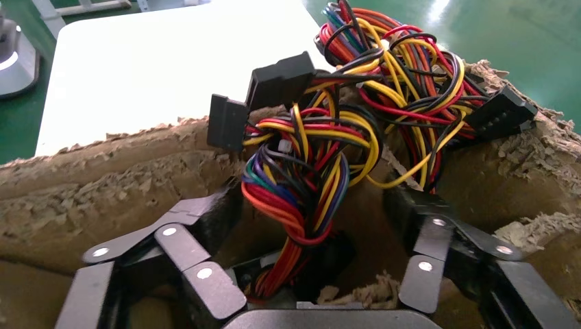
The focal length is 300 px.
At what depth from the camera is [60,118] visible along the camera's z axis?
1.725ft

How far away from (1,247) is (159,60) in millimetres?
565

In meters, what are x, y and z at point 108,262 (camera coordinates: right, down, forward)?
(-0.058, 0.030, 0.093)

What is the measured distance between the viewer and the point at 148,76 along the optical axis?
0.592m

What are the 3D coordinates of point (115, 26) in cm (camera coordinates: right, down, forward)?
(-42.1, -33.6, 70.3)

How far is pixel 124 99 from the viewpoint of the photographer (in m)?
0.554

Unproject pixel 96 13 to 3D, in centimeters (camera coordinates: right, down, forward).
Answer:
(-127.1, -100.5, 192.3)

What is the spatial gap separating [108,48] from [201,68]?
0.759ft

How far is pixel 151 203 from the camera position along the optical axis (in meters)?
0.159

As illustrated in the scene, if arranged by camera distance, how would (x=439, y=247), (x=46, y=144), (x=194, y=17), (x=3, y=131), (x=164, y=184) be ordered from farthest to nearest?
(x=3, y=131) > (x=194, y=17) > (x=46, y=144) > (x=164, y=184) > (x=439, y=247)

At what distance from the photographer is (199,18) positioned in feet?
2.341

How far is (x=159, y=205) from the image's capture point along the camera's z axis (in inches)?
6.35

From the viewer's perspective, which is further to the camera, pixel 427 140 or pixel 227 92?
pixel 227 92

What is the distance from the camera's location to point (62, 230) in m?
0.149

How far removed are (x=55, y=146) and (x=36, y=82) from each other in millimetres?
1399

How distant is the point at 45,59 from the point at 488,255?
2101 millimetres

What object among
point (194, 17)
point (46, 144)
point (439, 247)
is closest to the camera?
point (439, 247)

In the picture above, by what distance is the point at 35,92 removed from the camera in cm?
145.0

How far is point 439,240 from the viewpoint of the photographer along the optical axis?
10.3 cm

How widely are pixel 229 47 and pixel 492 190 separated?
1.942 feet

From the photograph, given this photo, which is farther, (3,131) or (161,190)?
(3,131)

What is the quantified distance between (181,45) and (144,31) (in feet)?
0.384

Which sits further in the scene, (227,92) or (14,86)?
(14,86)
